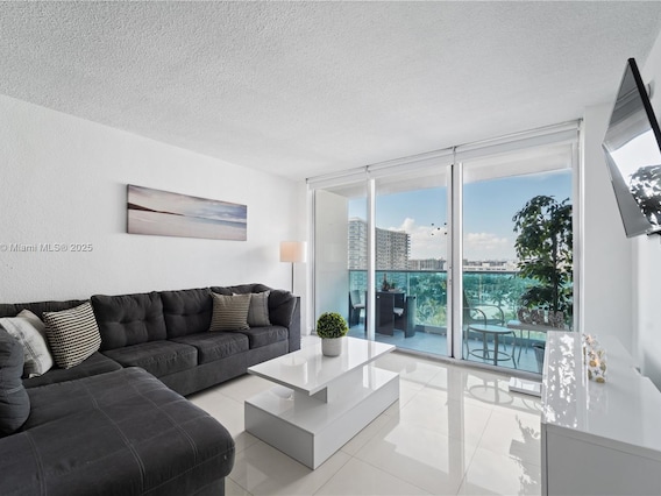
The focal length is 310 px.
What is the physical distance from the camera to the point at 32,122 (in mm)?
2467

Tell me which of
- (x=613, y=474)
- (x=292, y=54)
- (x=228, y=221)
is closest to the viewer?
(x=613, y=474)

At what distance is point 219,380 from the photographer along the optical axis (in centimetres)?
286

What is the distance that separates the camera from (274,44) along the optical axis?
6.15 ft

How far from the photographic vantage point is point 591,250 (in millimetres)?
2805

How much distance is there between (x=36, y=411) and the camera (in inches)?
58.0

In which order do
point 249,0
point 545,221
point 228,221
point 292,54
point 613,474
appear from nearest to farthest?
point 613,474 < point 249,0 < point 292,54 < point 545,221 < point 228,221

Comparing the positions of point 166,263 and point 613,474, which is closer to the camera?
point 613,474

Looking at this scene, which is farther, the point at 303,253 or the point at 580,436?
the point at 303,253

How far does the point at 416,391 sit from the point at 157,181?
3.41 metres

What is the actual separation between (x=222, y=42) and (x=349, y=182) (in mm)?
2966

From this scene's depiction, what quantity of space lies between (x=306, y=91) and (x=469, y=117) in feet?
5.04

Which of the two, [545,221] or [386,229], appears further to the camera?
[386,229]

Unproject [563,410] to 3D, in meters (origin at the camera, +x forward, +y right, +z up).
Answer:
(1.26, 0.90, -0.63)

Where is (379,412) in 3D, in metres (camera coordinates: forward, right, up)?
(2.46, 0.38, -1.28)

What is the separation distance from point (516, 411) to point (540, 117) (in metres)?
2.57

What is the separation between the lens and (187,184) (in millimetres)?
3623

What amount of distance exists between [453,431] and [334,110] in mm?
2671

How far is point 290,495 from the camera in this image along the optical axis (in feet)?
5.23

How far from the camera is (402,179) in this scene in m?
4.27

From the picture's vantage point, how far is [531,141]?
130 inches

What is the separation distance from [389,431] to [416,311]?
2167 millimetres

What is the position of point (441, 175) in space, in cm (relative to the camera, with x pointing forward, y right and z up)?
(394, 136, 90)
